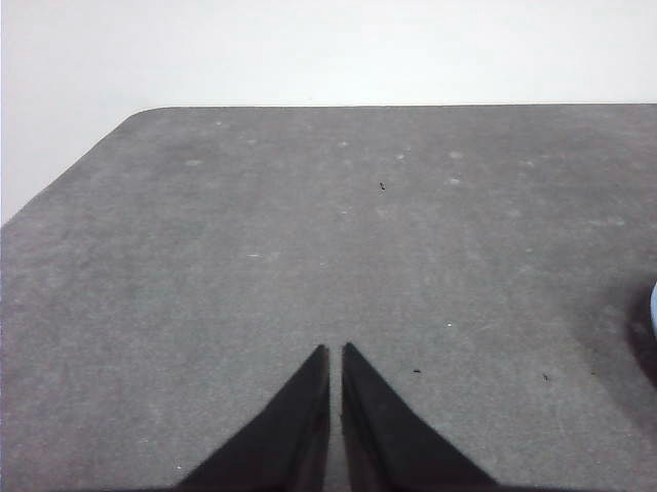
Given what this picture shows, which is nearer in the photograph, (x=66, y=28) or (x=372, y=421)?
(x=372, y=421)

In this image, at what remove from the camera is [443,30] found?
2.169 ft

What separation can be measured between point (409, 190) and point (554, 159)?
0.19 m

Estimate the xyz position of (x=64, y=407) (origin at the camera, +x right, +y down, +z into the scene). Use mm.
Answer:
(-148, 88, 254)

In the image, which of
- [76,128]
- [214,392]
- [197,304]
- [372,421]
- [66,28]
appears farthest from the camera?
[76,128]

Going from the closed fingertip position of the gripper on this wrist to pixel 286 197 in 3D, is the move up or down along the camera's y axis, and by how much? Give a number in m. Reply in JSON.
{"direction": "up", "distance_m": 0.079}

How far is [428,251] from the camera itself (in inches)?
14.89

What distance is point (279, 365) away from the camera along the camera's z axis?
278mm

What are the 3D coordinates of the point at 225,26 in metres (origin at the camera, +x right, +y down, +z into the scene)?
(-0.154, -0.306, 0.649)

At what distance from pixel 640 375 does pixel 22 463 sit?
1.089 feet

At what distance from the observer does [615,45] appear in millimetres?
680

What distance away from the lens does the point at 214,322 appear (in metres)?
0.31

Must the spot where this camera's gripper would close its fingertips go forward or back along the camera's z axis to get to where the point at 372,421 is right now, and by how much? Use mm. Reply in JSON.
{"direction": "back", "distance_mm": 40}

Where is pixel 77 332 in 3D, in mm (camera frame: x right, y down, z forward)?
(-168, 56, 304)

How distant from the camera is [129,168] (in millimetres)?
525

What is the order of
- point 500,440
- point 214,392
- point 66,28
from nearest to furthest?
1. point 500,440
2. point 214,392
3. point 66,28

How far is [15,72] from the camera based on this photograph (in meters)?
0.66

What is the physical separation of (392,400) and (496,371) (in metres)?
0.20

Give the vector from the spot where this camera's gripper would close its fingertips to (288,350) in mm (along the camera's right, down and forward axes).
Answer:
(-30, 34, 165)

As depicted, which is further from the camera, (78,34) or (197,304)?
(78,34)

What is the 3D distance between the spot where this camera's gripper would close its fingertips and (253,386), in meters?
0.16

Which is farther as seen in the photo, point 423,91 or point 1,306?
point 423,91

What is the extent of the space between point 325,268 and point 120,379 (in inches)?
6.25

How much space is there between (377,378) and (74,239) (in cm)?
38.0

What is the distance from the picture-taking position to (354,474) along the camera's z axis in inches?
4.09

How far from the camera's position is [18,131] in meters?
0.70

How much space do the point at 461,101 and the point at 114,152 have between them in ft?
1.63
